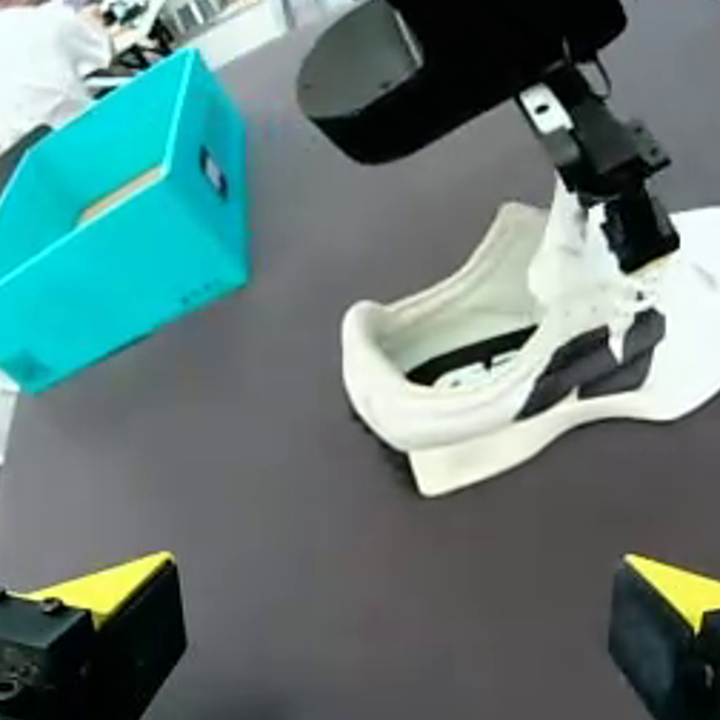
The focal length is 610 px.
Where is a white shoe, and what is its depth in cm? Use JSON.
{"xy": [467, 335], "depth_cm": 36.5}
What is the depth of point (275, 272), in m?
0.55
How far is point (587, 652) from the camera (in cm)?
27.4
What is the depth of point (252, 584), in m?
0.37
